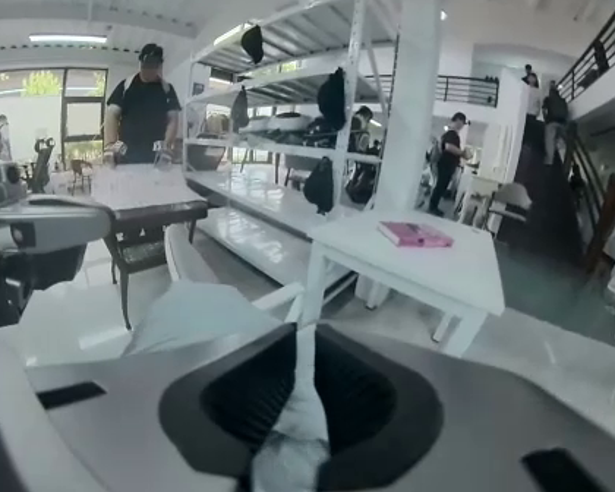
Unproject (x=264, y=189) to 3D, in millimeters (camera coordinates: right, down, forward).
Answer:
(-385, -494, 1885)

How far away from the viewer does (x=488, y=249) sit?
2.492 feet

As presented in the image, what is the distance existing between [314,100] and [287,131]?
1.917ft

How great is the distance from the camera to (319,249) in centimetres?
74.0

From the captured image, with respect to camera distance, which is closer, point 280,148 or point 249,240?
point 280,148

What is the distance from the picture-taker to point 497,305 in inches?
16.75

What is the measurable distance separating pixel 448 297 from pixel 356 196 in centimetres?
156.4

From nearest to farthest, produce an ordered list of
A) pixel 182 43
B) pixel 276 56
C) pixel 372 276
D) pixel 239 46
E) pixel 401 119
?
pixel 372 276
pixel 401 119
pixel 239 46
pixel 276 56
pixel 182 43

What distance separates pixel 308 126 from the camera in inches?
48.04

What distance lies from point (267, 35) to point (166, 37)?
2701mm

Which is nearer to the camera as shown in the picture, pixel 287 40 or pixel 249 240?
pixel 287 40

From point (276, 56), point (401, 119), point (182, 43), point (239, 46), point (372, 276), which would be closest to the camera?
point (372, 276)

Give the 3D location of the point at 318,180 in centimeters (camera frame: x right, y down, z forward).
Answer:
(5.2, -30.9, 101.3)

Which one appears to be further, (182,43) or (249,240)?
(182,43)

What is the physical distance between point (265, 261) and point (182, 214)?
716 mm

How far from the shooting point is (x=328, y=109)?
0.864 m

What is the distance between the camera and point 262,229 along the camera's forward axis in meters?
2.250

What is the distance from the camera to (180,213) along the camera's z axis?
3.718ft

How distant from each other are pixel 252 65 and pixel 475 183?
10.062 ft

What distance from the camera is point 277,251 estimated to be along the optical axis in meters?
1.843

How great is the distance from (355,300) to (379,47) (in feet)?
6.212

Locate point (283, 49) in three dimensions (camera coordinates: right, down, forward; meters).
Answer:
(-0.207, -1.604, 1.383)

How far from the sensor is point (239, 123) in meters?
1.305
